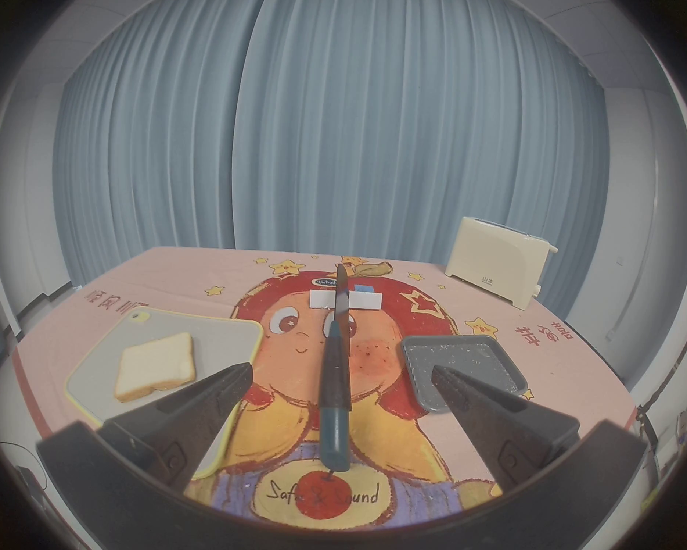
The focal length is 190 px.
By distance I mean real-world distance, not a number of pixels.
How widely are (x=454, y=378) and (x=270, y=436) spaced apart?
155 millimetres

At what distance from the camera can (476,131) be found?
2.386 feet

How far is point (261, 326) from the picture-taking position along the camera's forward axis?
0.247 meters

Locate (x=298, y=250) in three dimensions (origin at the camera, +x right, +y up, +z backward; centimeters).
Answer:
(-24.7, 13.5, -103.6)

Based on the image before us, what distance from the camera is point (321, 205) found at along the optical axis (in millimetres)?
926

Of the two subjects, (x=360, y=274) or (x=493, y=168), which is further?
(x=493, y=168)

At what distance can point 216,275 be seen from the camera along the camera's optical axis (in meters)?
0.367

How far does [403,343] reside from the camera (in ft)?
0.747

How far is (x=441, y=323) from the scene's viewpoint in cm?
29.3

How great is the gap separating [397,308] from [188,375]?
0.313 metres

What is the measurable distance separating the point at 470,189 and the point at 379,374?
1.120 m

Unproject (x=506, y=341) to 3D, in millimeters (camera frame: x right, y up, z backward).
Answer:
(275, -112, -250)

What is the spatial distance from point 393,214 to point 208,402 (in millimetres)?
1016

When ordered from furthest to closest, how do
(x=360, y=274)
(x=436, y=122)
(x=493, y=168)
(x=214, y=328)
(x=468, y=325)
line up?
(x=493, y=168), (x=436, y=122), (x=360, y=274), (x=468, y=325), (x=214, y=328)

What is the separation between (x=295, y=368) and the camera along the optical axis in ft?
0.652

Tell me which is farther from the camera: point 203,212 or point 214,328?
point 203,212

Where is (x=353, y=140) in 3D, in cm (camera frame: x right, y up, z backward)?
(4.8, 64.0, -79.5)

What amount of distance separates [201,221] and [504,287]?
4.452ft

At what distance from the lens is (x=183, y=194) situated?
0.858 m

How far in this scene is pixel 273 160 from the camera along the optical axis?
2.636 ft

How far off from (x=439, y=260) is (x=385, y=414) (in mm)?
1095

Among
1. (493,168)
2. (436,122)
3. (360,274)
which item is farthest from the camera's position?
(493,168)

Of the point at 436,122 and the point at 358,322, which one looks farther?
the point at 436,122
